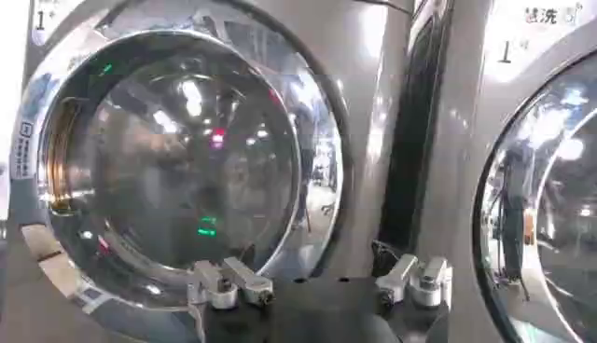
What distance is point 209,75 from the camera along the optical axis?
0.519m

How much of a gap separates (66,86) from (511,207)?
28.32 inches

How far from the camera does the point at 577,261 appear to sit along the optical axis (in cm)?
45.1

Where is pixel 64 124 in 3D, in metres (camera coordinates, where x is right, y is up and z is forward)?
(-0.396, 0.089, 0.510)

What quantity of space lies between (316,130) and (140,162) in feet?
1.086

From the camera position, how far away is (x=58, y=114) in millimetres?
499

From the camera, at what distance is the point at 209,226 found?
0.554 meters

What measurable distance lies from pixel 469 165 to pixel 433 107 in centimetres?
11.0

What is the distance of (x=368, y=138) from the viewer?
50.0 cm

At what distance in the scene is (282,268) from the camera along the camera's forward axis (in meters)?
0.494

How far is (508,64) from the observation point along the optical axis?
456mm

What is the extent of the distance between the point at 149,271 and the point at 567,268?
2.223 feet

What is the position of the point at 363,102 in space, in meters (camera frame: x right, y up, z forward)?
(0.097, 0.120, 0.491)

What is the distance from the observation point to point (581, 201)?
45.8 centimetres
